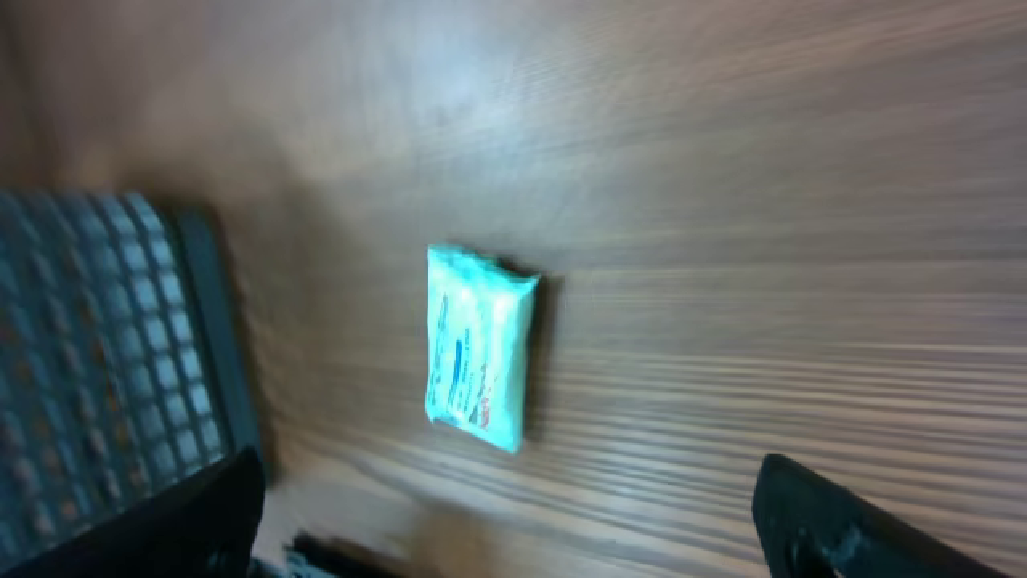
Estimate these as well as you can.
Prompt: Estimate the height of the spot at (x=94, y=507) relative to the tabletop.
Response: 15.0cm.

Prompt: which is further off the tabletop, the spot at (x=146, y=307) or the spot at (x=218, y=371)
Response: The spot at (x=146, y=307).

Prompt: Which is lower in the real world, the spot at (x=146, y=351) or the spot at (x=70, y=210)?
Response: The spot at (x=146, y=351).

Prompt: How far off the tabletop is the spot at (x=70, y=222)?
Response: 11.1cm.

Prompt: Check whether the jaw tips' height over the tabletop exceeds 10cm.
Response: Yes.

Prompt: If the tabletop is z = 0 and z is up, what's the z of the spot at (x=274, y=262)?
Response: 0.0cm.

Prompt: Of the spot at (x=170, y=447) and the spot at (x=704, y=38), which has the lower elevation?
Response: The spot at (x=704, y=38).

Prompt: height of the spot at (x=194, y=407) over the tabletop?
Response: 5.8cm.

